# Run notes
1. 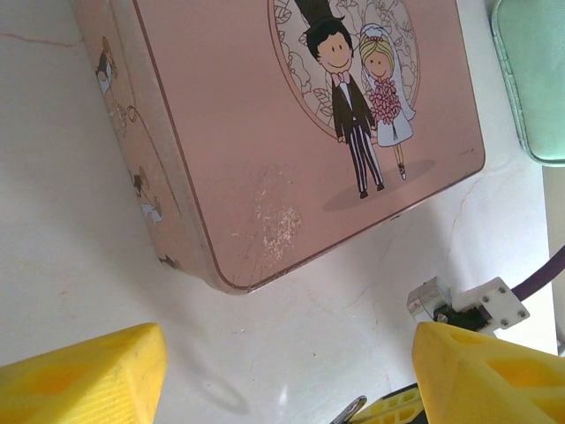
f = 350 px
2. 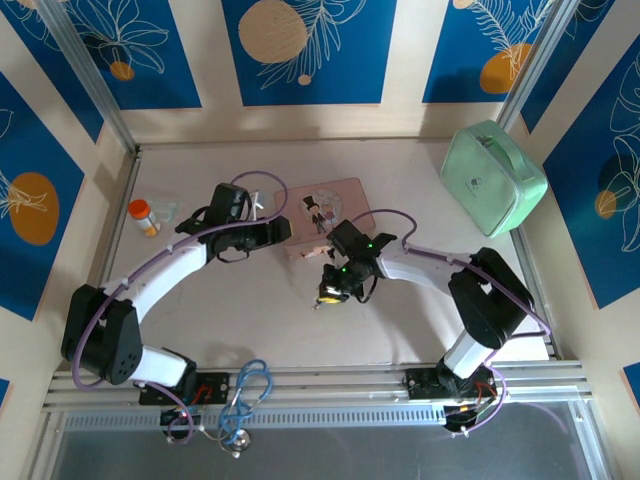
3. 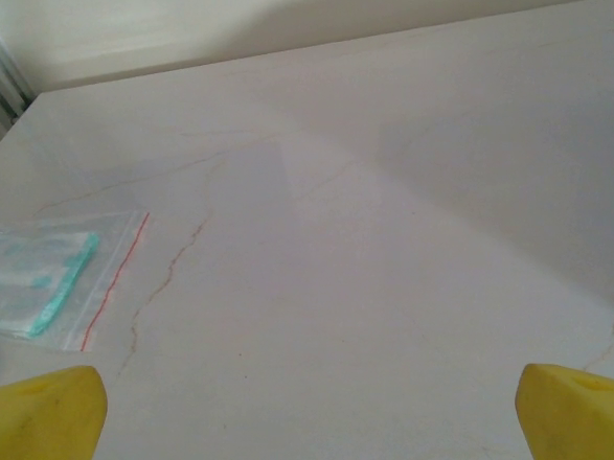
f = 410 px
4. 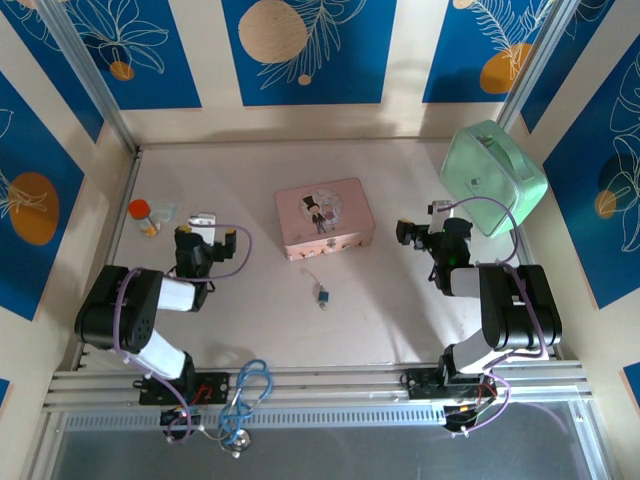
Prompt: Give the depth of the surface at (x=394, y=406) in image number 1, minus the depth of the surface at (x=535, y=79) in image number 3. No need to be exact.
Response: -0.07m

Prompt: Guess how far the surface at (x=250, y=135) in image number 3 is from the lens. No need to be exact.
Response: 0.30m

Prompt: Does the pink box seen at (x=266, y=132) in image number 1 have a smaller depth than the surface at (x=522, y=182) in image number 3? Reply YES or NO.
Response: YES

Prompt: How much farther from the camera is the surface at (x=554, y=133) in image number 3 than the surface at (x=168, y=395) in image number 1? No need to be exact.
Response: 0.04m

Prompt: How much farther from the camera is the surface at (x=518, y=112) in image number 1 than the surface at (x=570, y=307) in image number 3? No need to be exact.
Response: 0.33m

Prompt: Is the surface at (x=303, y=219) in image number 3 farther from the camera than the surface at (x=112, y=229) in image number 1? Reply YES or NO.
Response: YES

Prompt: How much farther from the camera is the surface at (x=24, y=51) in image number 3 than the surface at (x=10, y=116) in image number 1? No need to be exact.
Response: 0.25m

